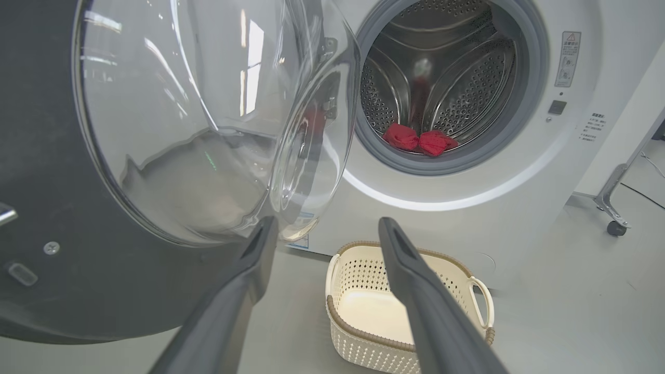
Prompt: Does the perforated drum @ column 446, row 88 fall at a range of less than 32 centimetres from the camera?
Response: no

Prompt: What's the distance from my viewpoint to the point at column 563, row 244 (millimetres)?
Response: approx. 820 millimetres

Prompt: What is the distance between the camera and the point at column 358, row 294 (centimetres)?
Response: approx. 59.0 centimetres

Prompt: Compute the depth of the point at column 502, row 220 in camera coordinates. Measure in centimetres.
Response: approx. 50.2 centimetres

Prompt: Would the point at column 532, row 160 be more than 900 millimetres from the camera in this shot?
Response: no

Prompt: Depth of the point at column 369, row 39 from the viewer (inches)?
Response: approx. 15.9 inches

